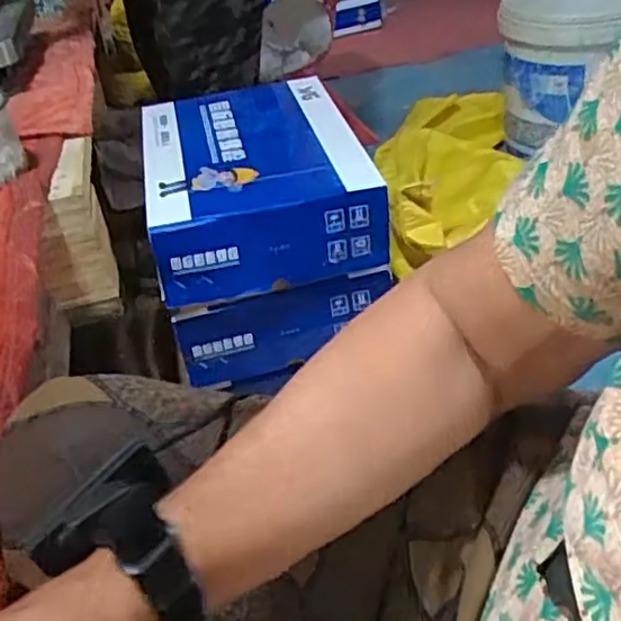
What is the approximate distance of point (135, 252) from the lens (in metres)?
1.494

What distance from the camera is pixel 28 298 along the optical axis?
60.4 cm

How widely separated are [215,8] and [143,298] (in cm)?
51.7

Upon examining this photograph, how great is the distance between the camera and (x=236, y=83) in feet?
3.871

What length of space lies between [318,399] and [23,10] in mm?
1079

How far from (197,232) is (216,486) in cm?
54.6

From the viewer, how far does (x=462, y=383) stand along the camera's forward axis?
1.230 ft

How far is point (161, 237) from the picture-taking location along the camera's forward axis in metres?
0.833

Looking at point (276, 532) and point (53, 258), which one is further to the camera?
point (53, 258)

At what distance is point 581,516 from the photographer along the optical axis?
0.278 meters

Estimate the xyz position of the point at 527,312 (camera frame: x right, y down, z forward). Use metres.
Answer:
(0.098, 0.001, 0.329)

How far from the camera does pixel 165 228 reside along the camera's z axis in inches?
32.64

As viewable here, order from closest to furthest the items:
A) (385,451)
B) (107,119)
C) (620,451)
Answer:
(620,451) → (385,451) → (107,119)

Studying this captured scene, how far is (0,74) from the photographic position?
0.968 m

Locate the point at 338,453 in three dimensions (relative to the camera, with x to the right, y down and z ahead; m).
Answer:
(0.013, 0.067, 0.340)

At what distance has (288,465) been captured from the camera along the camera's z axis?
0.334 meters

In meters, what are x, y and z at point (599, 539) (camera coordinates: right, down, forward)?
(0.104, 0.082, 0.265)

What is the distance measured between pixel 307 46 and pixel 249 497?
1513 mm

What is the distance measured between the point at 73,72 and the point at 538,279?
876 mm

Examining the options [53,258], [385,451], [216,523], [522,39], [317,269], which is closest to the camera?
[216,523]

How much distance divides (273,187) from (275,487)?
23.57 inches

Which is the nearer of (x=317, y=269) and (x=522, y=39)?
(x=317, y=269)

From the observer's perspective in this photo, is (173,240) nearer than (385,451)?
No
